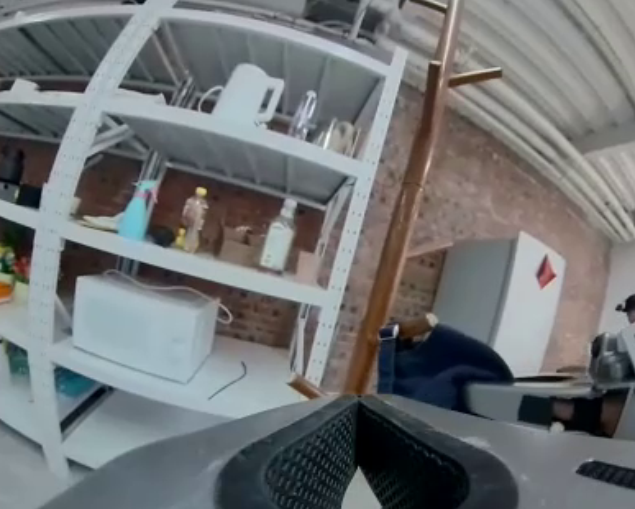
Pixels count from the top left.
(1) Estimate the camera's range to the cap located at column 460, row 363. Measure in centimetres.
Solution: That's 18.4 centimetres.
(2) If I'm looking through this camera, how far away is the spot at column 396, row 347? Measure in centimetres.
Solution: Roughly 22.3 centimetres from the viewpoint.
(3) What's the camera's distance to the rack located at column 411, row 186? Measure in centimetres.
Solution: Its depth is about 29.1 centimetres.
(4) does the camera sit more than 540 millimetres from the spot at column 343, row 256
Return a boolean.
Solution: true
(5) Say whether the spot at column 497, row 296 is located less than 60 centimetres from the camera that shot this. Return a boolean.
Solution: false
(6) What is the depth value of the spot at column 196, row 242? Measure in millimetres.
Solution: I'd say 759 millimetres.
